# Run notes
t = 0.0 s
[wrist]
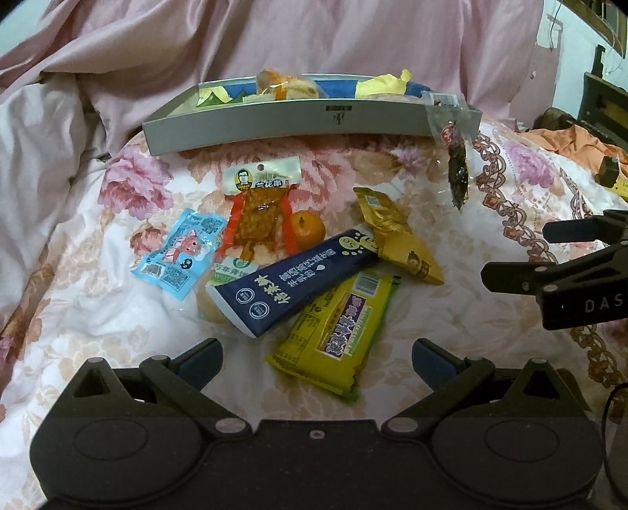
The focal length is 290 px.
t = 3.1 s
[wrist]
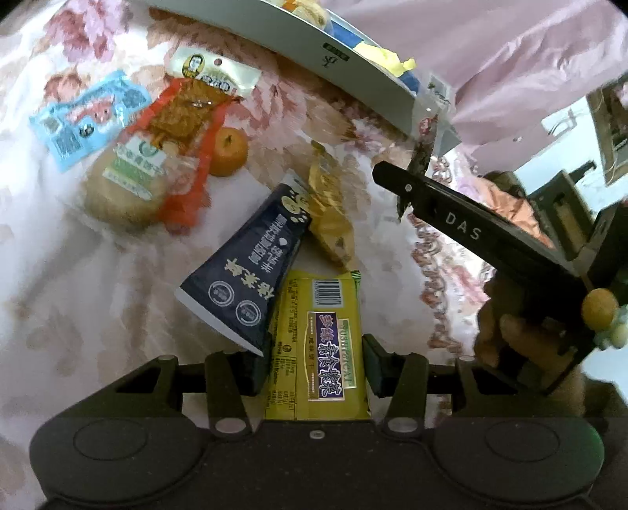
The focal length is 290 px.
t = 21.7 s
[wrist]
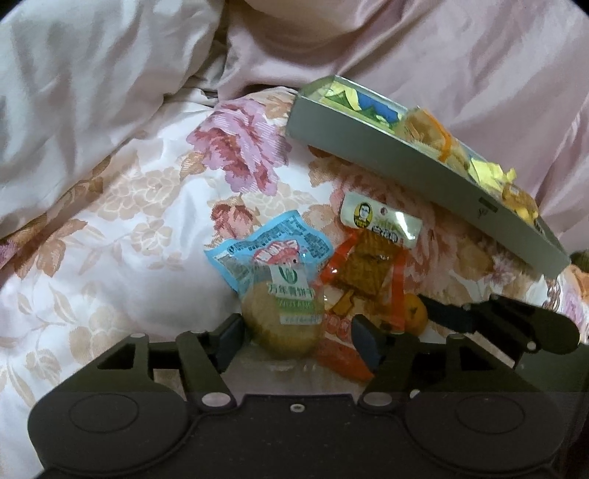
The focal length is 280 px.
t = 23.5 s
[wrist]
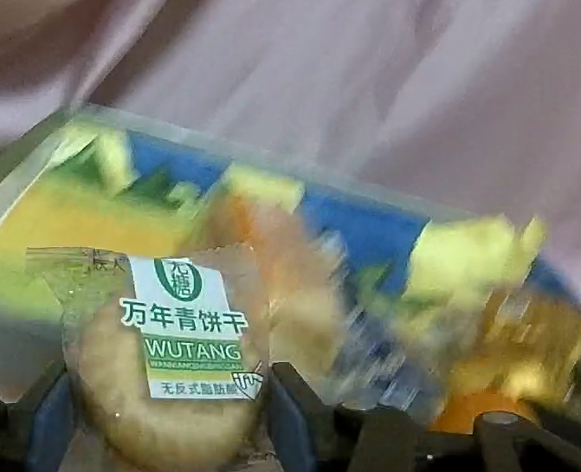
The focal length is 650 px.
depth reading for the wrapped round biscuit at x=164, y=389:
5.1 inches.
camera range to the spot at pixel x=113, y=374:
5.1 inches.
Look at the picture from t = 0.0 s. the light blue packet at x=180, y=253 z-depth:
9.0 inches.
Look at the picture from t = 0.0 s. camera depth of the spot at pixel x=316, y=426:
2.4 inches.
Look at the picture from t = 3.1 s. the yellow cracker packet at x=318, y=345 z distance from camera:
5.3 inches.
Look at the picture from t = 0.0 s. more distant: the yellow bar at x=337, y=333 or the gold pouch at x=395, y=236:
The gold pouch.
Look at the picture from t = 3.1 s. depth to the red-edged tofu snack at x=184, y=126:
6.8 inches.
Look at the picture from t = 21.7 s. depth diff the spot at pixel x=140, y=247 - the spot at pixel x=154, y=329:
1.7 inches.
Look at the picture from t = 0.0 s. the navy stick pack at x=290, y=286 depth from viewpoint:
7.2 inches.
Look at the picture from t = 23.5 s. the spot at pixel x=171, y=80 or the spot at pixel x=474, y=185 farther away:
The spot at pixel x=474, y=185.
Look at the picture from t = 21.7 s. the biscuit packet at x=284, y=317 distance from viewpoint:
5.4 inches.
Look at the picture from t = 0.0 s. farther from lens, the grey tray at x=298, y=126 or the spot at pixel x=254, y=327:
The grey tray at x=298, y=126.
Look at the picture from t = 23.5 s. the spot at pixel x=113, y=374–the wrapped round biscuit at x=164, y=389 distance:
0.4 inches.
